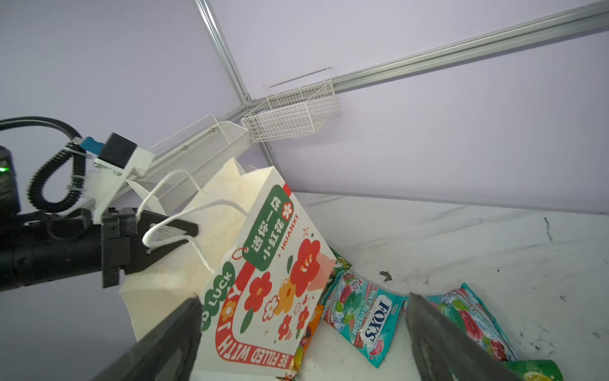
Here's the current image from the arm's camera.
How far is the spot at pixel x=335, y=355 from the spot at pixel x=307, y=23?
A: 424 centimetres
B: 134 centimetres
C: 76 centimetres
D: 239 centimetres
C
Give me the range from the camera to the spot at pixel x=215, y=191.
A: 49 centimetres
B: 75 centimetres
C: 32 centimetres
C
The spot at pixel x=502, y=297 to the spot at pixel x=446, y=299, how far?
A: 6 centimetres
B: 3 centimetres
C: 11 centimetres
C
